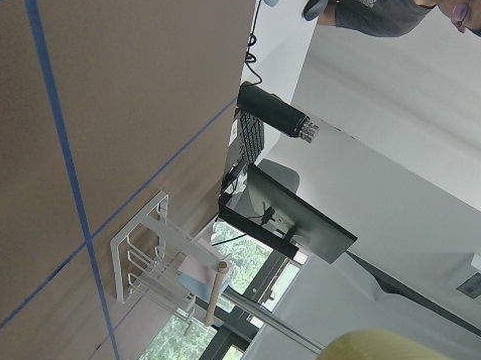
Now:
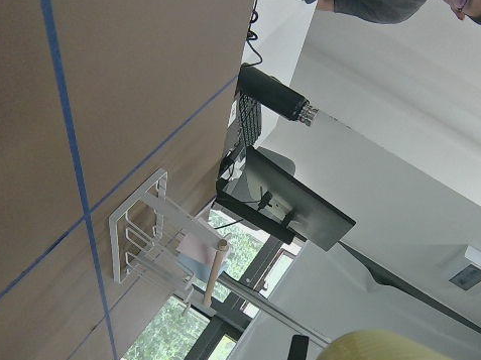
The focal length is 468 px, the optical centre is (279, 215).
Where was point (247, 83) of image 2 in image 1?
[248, 101]
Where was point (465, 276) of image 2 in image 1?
[472, 285]
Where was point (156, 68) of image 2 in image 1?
[154, 98]
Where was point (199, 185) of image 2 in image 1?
[199, 205]
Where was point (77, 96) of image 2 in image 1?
[75, 132]
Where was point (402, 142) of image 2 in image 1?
[407, 152]
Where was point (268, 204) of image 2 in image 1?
[271, 218]
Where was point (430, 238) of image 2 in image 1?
[436, 247]
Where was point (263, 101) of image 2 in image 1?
[264, 118]
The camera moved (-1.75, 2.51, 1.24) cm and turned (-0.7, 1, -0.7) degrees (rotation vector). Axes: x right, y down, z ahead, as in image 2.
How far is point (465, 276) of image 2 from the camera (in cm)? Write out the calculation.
Match in image 1: (472, 285)
Lens distortion: small
Without the rotation = (472, 285) rotated by (0.7, -1, 0.7) degrees = (461, 281)
Shift in y = 281 - 276 = 5 px, too small to triangulate
Estimated depth: about 274.2 cm
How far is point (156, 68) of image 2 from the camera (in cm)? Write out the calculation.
Match in image 1: (154, 98)
Lens distortion: small
Without the rotation = (154, 98) rotated by (0.7, -1, 0.7) degrees = (146, 90)
Shift in y = 90 - 68 = 22 px
Pixels from centre = 90 - 215 = -125 px
Depth = (focal length * move down - pixels from centre * move ahead) / shift = (468 * 2.51 - (-125) * 1.24) / 22 = (1174.68 - (-155)) / 22 = 1329.68 / 22 = 60.4 cm
